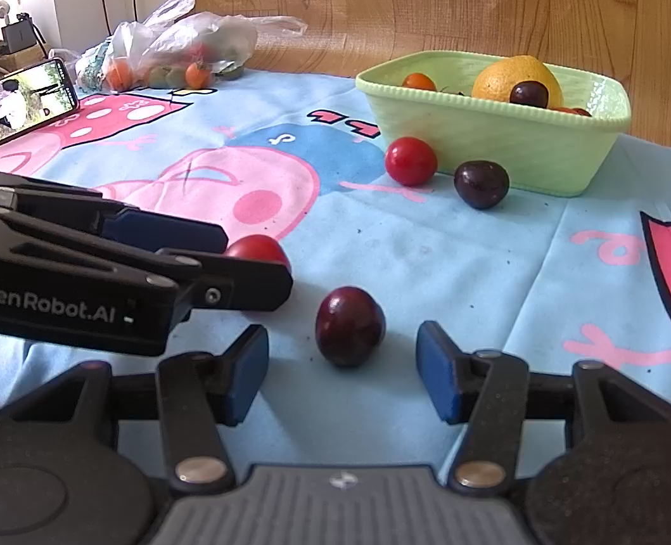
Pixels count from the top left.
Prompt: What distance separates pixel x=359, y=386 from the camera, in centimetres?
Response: 15.3 cm

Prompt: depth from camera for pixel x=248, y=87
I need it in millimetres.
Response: 467 mm

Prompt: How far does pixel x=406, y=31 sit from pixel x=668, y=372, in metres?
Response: 0.448 m

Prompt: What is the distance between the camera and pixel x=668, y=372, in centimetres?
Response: 13.7 cm

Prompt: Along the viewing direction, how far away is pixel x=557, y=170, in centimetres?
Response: 23.3 cm

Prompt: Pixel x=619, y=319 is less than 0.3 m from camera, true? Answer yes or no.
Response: Yes

